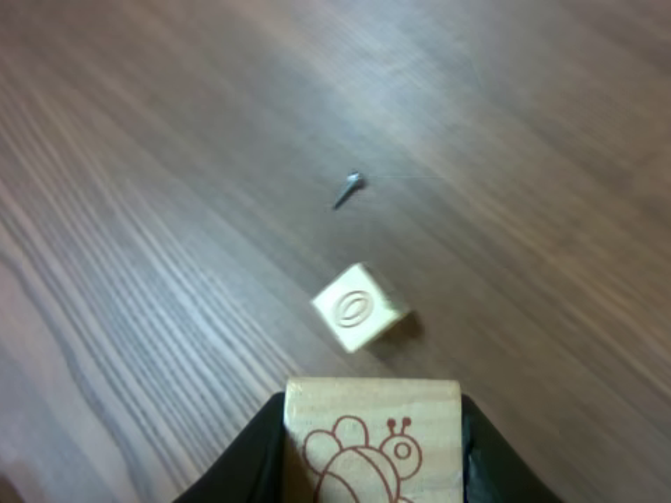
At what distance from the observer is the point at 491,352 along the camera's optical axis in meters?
0.210

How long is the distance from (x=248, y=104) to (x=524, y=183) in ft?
0.523

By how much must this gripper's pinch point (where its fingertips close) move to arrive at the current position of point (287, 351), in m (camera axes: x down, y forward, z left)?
(0.020, 0.155, 0.034)

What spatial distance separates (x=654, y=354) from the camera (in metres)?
0.185

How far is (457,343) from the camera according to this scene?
0.709 feet

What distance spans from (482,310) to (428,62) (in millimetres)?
128

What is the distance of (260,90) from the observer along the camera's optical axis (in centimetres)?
26.2

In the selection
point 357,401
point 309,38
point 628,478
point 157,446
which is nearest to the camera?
point 357,401

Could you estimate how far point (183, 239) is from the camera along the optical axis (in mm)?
277

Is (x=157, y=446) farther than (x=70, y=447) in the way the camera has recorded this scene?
No

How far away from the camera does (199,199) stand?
27.4cm

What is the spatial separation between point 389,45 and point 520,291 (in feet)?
0.468

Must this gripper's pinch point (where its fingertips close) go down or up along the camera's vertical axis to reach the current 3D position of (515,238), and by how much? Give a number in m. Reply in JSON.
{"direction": "up", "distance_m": 0.041}

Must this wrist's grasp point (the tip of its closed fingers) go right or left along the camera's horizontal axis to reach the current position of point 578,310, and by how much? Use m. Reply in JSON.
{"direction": "right", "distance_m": 0.102}

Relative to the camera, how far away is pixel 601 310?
19.3 centimetres

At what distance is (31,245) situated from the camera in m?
0.324

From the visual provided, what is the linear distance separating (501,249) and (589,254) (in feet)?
0.128

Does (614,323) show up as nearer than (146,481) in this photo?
Yes

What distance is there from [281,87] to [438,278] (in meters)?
0.138

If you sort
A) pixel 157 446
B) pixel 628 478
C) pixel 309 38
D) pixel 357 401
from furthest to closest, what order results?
pixel 157 446
pixel 309 38
pixel 628 478
pixel 357 401

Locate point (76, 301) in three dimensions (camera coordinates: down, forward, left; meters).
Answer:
(0.032, 0.307, 0.167)

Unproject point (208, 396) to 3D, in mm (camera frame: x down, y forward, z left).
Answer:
(83, 268, 72)

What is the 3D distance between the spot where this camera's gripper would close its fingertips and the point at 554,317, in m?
0.140

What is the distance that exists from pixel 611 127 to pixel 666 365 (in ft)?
0.354

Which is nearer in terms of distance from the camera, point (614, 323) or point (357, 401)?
point (357, 401)

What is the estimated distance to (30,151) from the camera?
12.89 inches

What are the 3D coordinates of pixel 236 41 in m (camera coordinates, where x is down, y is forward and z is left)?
(-0.123, 0.270, 0.057)
